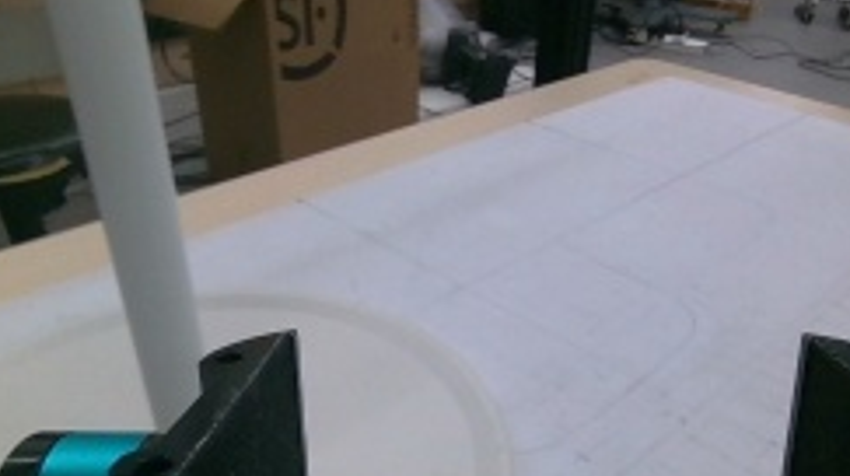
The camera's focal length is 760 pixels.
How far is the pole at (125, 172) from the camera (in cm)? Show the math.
Physical size ≈ 1.9 cm
Endpoints: (91, 180), (169, 162)
Size in pixels = √((169 − 91)² + (180 − 162)²) = 80 px
Distance = focal length × physical size ÷ size in pixels = 760 × 1.9 ÷ 80 = 18.1 cm
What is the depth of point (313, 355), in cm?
29.5
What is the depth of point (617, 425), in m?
0.288
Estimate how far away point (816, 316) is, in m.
0.358
